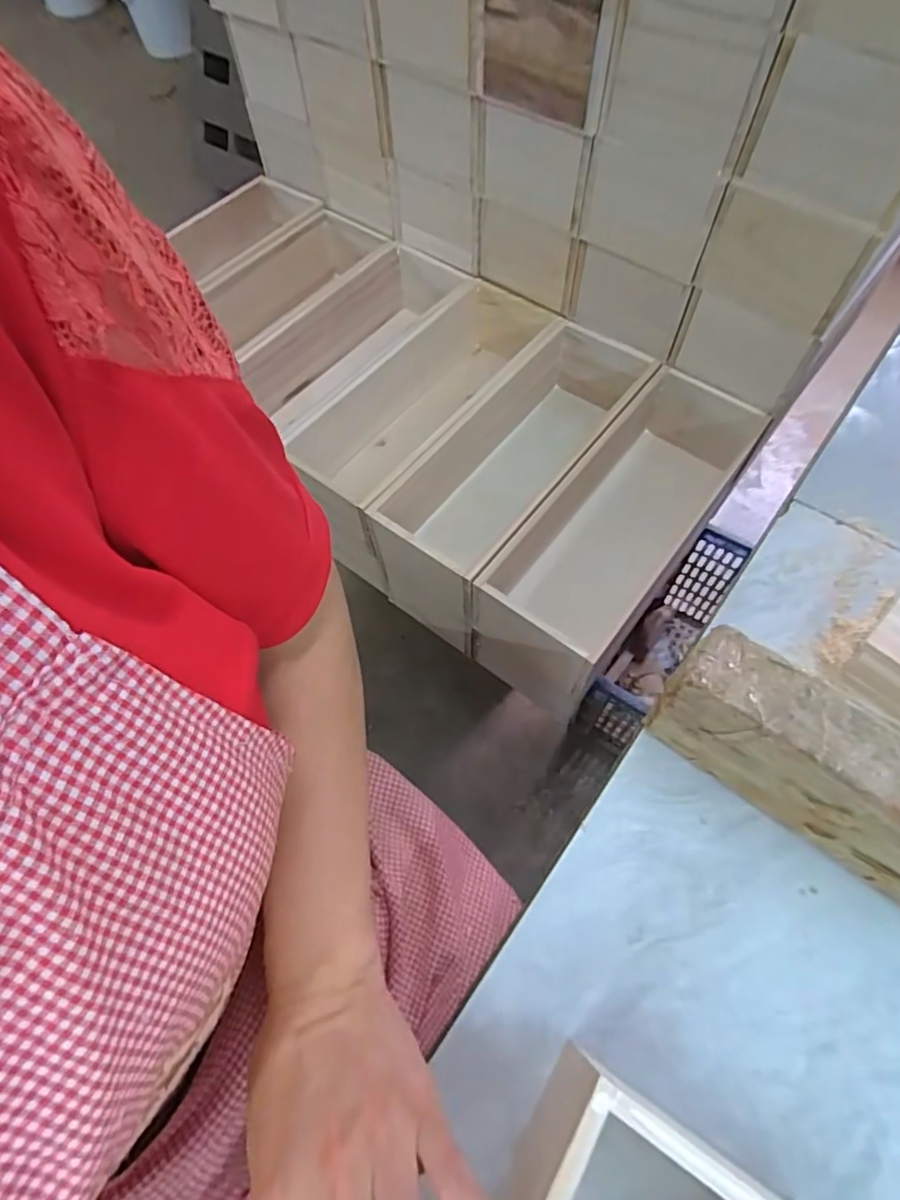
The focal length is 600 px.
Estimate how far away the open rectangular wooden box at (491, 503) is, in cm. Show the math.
Opposite edges: (585, 331), (400, 609)
True size ~ 37.3 cm
Size in the image = sqrt((585 - 400)**2 + (609 - 331)**2) = 334 px
Depth = focal length * true size / size in the image = 600 * 37.3 / 334 = 67.0 cm
